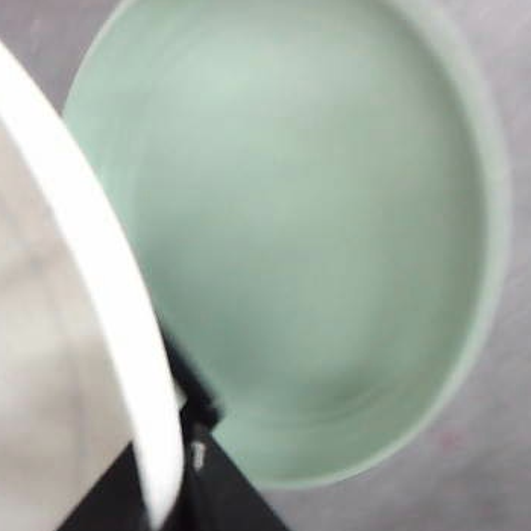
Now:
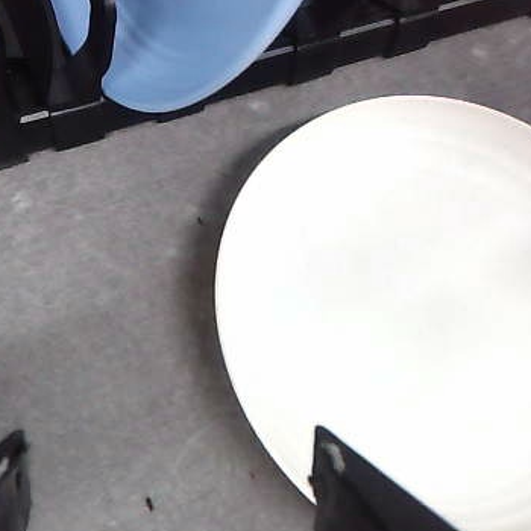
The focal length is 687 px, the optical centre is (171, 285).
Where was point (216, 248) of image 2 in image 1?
out of view
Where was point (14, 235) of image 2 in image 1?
out of view
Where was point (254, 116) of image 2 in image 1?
out of view
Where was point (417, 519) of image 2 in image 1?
on the gripper
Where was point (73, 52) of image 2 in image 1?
out of view
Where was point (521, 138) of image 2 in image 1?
out of view
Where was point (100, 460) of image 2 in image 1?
out of view
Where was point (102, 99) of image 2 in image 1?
out of view
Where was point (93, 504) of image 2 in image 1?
out of view
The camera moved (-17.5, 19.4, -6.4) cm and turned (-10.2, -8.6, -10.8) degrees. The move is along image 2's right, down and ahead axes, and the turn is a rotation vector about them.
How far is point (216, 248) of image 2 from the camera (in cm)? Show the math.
Match in image 1: out of view, so can't triangulate
Estimated depth ~ 31.1 cm
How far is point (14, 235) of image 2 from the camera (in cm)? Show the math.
Match in image 1: out of view, so can't triangulate
Estimated depth ~ 30.0 cm
